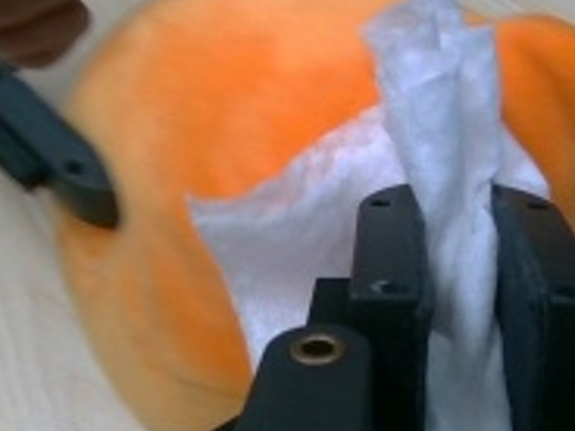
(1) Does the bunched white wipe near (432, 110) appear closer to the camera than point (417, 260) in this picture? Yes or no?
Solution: no
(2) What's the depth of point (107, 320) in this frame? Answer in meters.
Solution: 0.145 meters
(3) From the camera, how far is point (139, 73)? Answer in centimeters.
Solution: 14.7 centimeters
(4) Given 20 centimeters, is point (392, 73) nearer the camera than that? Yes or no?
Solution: yes
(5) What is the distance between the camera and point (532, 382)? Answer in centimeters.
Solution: 7.3 centimeters
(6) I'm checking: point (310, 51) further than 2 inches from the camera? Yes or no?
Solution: yes
